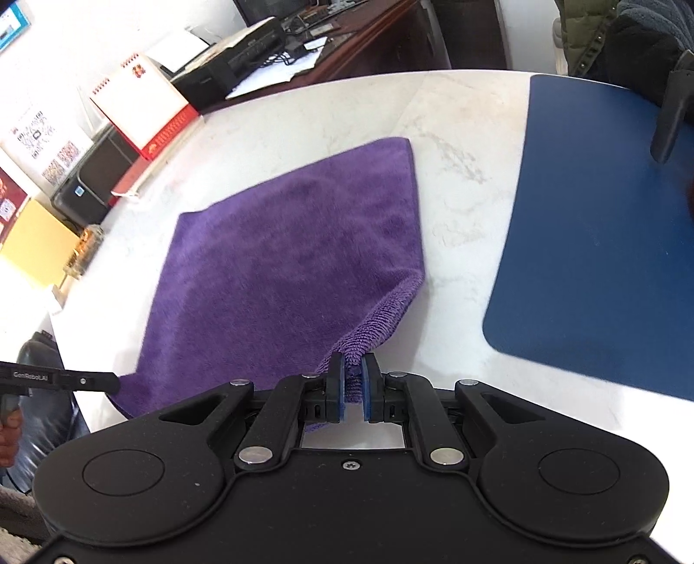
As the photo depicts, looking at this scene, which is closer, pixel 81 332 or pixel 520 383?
pixel 520 383

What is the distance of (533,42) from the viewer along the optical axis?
114.0 cm

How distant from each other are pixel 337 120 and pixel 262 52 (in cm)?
73.8

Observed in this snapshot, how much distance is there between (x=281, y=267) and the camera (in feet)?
0.97

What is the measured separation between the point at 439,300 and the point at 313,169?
0.23 metres

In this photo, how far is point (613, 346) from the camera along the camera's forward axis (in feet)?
0.52

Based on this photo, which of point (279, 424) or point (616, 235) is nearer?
point (279, 424)

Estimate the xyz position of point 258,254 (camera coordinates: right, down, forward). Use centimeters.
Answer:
(-9.3, -3.2, 31.7)

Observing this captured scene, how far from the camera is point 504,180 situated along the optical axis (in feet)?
0.84

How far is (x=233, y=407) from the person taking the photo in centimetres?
7.5

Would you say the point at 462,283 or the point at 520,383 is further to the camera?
the point at 462,283

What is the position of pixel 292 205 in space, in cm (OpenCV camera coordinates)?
(-6.4, -8.8, 34.3)

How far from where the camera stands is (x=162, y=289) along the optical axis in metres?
0.37

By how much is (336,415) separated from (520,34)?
193.1 centimetres

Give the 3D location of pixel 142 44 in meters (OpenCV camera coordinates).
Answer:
(-0.792, -0.918, 0.780)

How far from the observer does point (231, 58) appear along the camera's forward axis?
2.491 feet

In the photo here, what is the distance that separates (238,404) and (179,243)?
1.320ft

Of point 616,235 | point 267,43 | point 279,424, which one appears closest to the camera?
point 279,424

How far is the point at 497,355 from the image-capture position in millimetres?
191

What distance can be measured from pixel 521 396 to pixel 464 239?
0.13 meters

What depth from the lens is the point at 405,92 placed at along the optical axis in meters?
0.40

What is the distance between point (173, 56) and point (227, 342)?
1.20m

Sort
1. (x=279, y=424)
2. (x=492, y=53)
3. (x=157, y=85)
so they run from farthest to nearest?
(x=492, y=53)
(x=157, y=85)
(x=279, y=424)
